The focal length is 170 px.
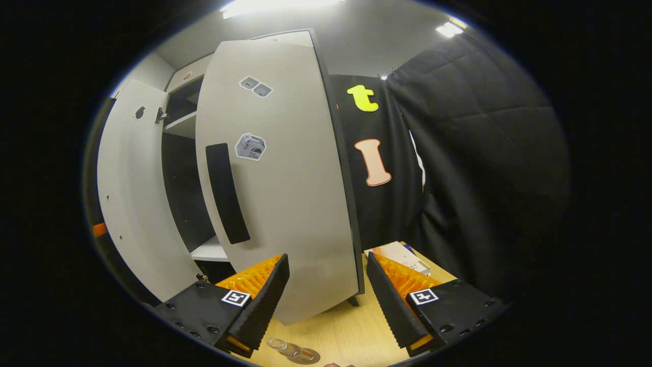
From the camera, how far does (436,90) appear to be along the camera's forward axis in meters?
0.57

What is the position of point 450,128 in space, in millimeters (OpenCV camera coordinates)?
(614, -338, 593)

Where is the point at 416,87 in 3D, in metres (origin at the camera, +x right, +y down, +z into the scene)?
(0.547, -0.697, 0.711)

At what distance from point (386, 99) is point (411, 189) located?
757 mm

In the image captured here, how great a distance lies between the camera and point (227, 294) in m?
0.06

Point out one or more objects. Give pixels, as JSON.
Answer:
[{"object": "bottle", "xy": [285, 348]}, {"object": "coaster", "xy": [305, 356]}]

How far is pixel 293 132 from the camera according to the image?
26.2 centimetres

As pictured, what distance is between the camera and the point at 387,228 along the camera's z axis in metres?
0.93

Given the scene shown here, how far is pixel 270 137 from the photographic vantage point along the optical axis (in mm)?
244

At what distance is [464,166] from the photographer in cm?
57.8

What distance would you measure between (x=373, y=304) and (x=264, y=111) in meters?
0.70

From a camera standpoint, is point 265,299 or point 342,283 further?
point 342,283

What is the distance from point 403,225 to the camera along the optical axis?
0.94 m

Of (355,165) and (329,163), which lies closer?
(329,163)

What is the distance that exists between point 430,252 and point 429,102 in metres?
1.05

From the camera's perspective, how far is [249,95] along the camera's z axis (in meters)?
0.21

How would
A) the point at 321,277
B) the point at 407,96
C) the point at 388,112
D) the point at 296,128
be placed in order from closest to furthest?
the point at 296,128, the point at 321,277, the point at 407,96, the point at 388,112

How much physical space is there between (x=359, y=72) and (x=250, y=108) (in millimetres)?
1245
